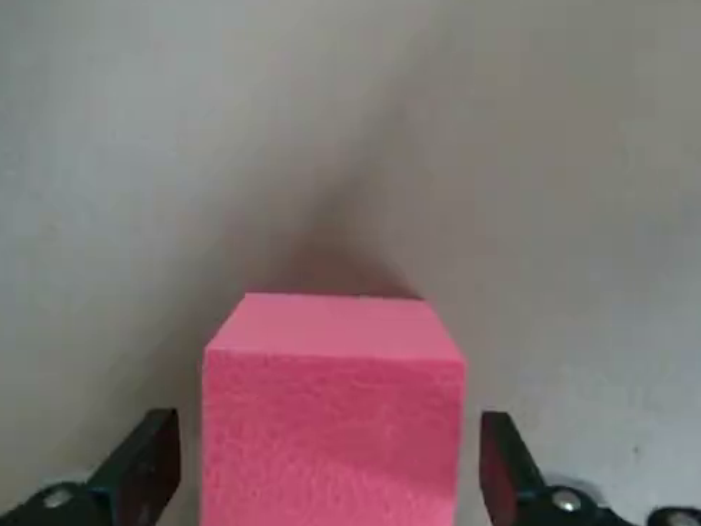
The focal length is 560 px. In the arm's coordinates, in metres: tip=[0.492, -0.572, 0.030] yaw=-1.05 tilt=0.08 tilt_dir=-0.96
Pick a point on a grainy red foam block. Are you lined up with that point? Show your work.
Grainy red foam block: at (333, 436)
Going straight down, the gripper lands at: (332, 423)
Offset right in the picture ~ 0.000 m
Offset up in the picture ~ 0.016 m, ignoring height (the point only appears below the landing spot because of the viewpoint)
Picture right, in the arm's axes = (cos(yaw), sin(yaw)) = (cos(-1.05), sin(-1.05)) = (0.498, -0.867)
Picture up, in the arm's axes = (-sin(yaw), cos(yaw)) = (0.867, 0.498)
Move = offset right * picture right + offset up * picture up = 0.000 * (0.498, -0.867) + 0.016 * (0.867, 0.498) = (0.014, 0.008) m
New position = tip + move = (0.492, -0.572) + (0.014, 0.008) = (0.506, -0.564) m
Distance to move = sqrt(0.014**2 + 0.008**2) = 0.016 m
Lined up (within 0.02 m)? 0.016 < 0.02, so yes
